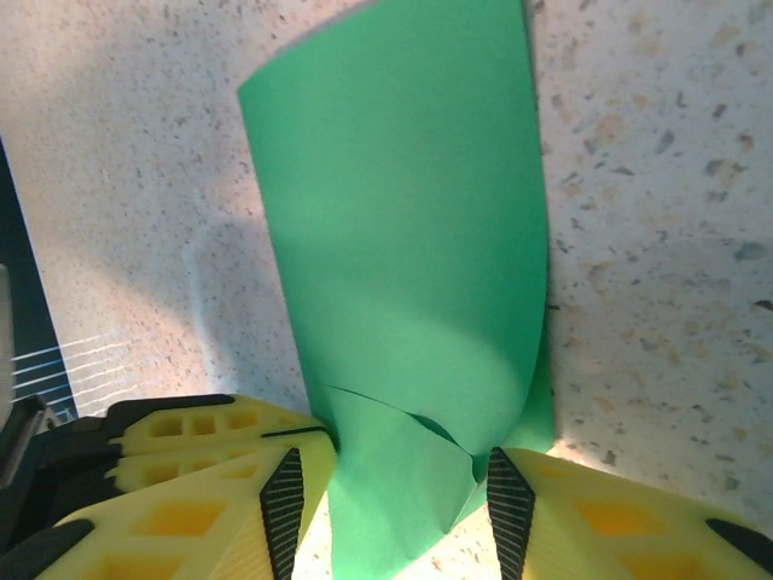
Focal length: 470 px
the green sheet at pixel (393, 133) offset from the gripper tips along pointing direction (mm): 49
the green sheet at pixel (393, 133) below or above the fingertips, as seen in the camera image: above
